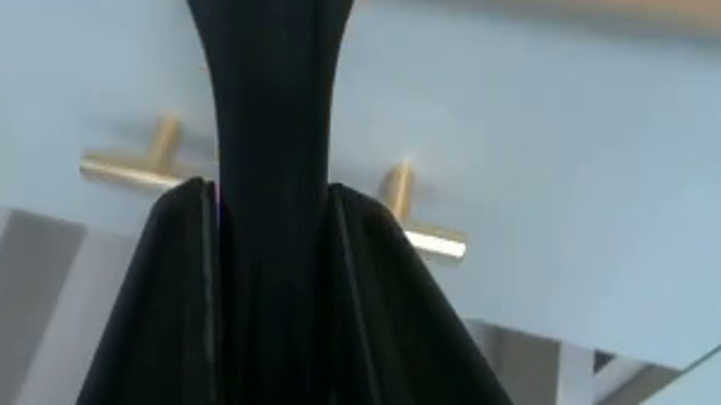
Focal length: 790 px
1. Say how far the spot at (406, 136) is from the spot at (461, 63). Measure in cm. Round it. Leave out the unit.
4
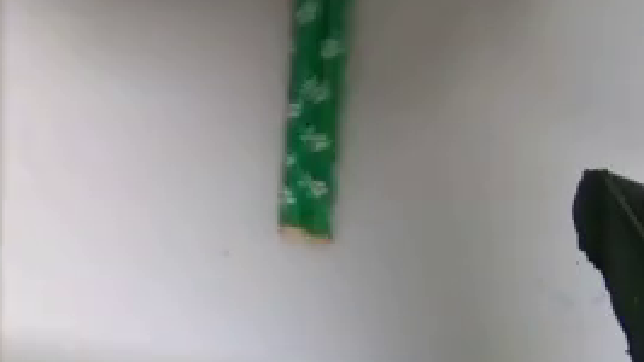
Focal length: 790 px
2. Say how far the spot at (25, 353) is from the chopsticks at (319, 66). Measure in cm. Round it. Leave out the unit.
12
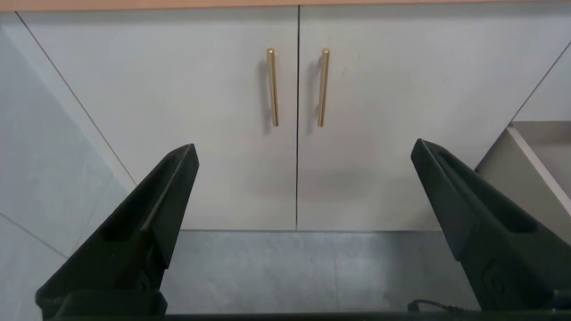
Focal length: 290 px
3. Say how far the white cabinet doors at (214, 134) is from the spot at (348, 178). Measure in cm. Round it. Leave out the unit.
32
